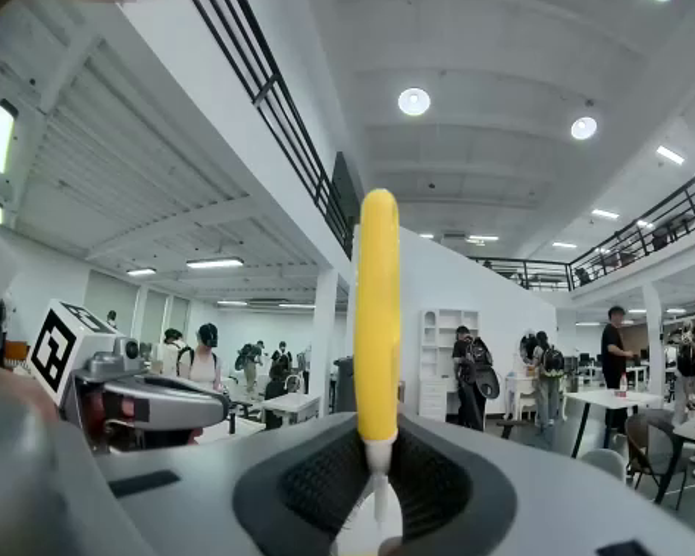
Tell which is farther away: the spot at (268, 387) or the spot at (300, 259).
spot at (300, 259)
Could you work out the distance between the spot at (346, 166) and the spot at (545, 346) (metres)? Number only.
5.18
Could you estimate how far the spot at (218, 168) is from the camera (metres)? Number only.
1.95
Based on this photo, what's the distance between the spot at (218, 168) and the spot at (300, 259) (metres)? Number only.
2.14
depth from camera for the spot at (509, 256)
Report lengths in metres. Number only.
6.59
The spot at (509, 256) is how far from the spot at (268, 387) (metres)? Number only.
8.08
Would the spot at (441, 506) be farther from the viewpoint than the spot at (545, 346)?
No
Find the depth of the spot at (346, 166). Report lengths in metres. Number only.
4.77
